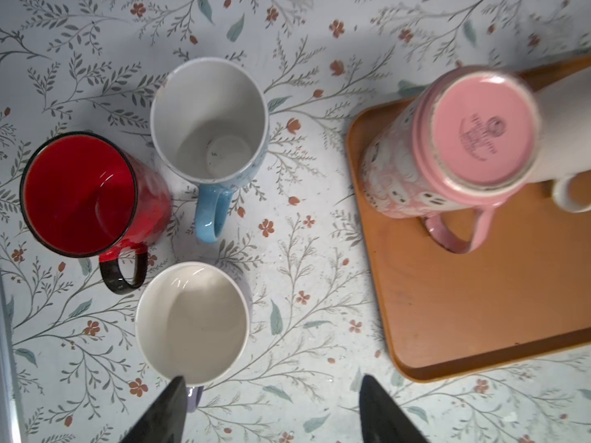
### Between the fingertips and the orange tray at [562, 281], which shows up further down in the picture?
the fingertips

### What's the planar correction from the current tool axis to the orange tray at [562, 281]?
0.305 m to the right and 0.083 m down

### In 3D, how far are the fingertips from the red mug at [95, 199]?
0.268 m

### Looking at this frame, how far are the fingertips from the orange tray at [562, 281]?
0.361 m

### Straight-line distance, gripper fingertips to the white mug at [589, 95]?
0.303 m

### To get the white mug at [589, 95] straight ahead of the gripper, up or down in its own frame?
up

